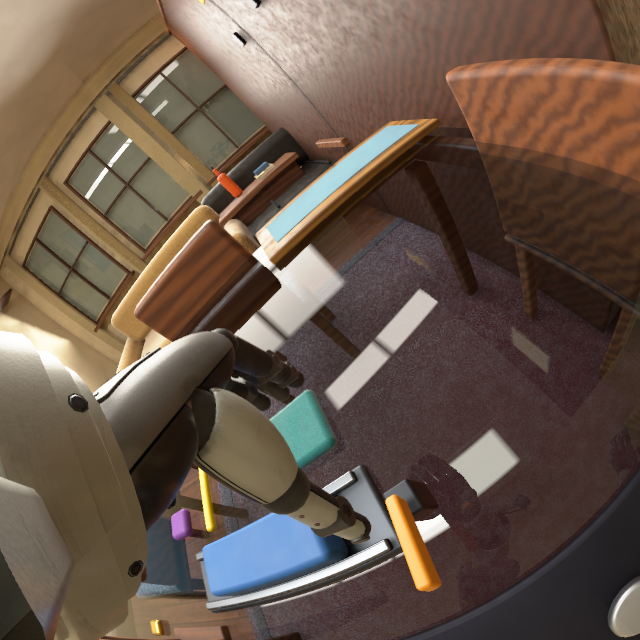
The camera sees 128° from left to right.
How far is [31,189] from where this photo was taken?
193.0 cm

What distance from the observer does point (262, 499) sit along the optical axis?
0.074m

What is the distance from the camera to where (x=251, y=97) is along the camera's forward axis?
190.0cm

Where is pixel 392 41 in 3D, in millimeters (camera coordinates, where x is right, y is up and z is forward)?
(203, 779, 516)

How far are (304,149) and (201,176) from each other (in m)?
1.319

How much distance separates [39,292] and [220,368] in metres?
4.412

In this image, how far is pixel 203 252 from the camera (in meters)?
0.759

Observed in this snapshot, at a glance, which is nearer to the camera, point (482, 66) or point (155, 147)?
point (482, 66)

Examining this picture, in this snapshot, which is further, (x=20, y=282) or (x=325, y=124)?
(x=20, y=282)

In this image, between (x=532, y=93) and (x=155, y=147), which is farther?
(x=155, y=147)

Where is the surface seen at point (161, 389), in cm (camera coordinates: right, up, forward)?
(-3.9, -1.7, 6.1)

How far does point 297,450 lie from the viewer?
0.999 ft

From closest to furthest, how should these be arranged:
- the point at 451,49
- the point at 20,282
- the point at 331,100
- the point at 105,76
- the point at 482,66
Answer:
the point at 482,66
the point at 451,49
the point at 331,100
the point at 105,76
the point at 20,282

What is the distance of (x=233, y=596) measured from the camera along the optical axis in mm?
216

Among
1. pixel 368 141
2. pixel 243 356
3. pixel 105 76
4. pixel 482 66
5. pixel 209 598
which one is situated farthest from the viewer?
pixel 105 76

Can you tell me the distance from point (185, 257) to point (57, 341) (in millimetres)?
3816

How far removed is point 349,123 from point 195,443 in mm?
1510

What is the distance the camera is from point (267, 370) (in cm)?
14.1

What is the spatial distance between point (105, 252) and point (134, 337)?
1420 mm

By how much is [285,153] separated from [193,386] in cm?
251.8

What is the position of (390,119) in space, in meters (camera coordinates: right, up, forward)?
(0.272, 0.774, 0.900)

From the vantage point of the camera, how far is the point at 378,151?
0.641m

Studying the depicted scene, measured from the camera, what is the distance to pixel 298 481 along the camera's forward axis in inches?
3.23
